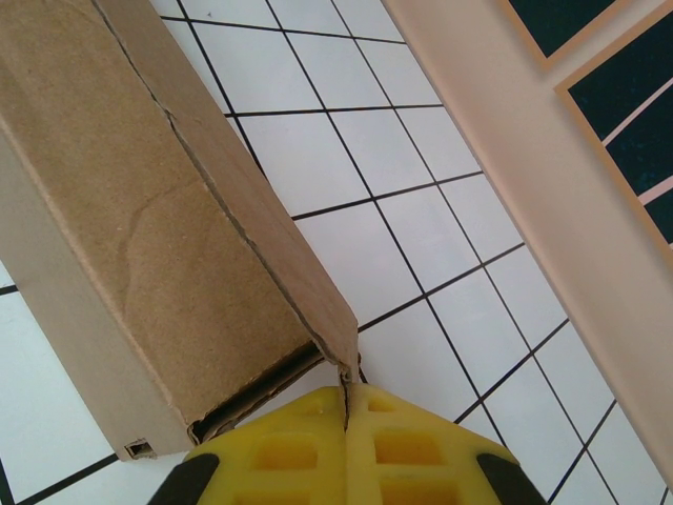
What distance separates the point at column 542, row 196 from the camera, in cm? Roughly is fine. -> 50
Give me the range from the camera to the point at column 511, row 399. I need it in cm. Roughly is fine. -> 37
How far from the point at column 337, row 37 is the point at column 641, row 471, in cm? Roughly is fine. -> 57
